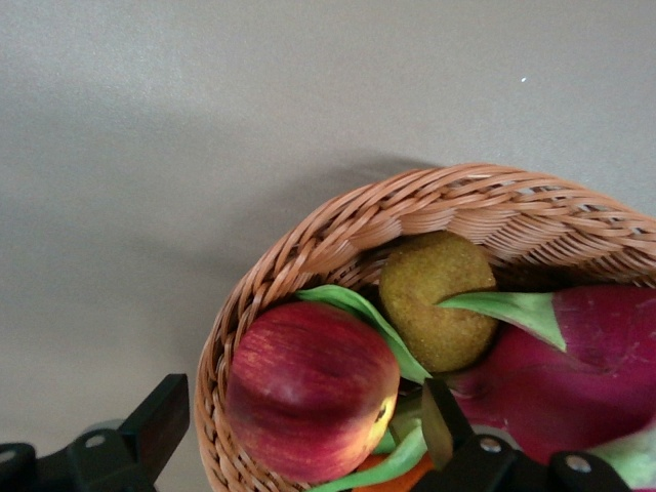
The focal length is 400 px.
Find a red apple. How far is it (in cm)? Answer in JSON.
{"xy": [306, 390], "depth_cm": 14.5}
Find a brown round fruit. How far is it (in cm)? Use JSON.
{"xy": [438, 298], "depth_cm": 17.5}
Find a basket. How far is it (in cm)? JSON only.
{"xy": [337, 221], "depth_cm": 16.3}
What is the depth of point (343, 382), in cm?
14.7
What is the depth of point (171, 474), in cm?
26.7
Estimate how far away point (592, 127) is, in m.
0.215
